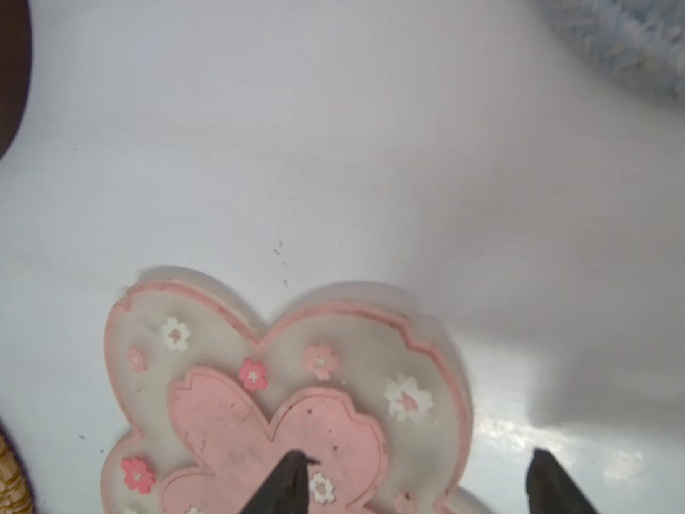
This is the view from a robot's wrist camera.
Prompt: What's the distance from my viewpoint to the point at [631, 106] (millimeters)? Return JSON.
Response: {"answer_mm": 71}

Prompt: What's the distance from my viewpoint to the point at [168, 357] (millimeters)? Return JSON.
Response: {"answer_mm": 145}

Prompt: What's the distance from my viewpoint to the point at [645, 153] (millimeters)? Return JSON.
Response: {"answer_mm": 73}

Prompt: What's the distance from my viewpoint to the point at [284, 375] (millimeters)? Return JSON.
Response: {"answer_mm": 128}

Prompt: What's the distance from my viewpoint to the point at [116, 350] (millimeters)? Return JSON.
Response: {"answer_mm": 152}

